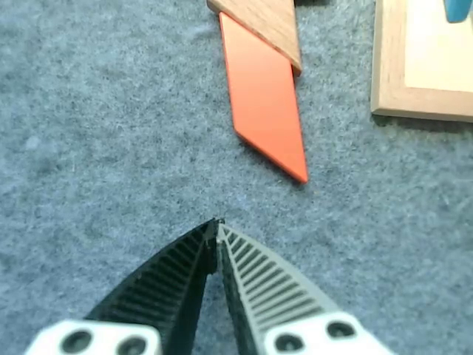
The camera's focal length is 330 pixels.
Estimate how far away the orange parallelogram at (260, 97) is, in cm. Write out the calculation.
Real span: about 2.5 cm
Edges: (231, 102), (295, 93)
Apparent span = sqrt((295 - 231)^2 + (102 - 93)^2) = 65 px
Depth = focal length * real span / apparent span = 330 * 2.5 / 65 = 12.7 cm
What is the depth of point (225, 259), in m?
0.110
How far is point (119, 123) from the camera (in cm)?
13.7
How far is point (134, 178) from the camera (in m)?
0.136
